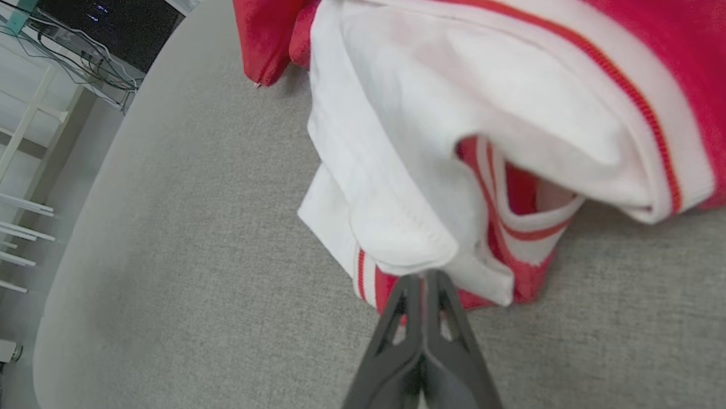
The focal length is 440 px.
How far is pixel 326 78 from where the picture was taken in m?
0.14

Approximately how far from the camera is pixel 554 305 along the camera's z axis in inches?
4.08

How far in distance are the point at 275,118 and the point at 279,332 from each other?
0.387 feet

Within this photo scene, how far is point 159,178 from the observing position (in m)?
0.33

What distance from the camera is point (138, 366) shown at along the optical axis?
247mm

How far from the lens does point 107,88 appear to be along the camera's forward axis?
5.925ft

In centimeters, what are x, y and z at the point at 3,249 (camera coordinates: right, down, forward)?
(-171.4, 21.8, 223.6)

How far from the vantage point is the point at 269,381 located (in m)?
0.17

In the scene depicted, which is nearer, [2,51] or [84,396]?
[84,396]

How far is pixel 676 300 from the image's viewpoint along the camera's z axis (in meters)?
0.09

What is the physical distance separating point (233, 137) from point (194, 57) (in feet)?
0.67

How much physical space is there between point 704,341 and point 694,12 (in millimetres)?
65

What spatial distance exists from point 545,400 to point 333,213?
0.291 ft

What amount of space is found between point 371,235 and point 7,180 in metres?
2.77

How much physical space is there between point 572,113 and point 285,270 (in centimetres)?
13.4

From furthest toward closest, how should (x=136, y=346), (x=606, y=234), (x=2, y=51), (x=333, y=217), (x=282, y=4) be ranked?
1. (x=2, y=51)
2. (x=136, y=346)
3. (x=282, y=4)
4. (x=333, y=217)
5. (x=606, y=234)

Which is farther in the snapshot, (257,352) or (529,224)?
(257,352)

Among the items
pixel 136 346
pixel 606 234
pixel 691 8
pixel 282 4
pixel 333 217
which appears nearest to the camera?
pixel 691 8

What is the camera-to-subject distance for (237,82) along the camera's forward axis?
0.31 metres

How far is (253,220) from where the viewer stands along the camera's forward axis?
8.55 inches

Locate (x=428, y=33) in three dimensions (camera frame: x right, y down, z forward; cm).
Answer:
(1.6, -4.2, 10.8)

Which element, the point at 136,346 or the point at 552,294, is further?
the point at 136,346

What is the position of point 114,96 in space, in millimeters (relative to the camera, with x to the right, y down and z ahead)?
(-976, -424, 1833)
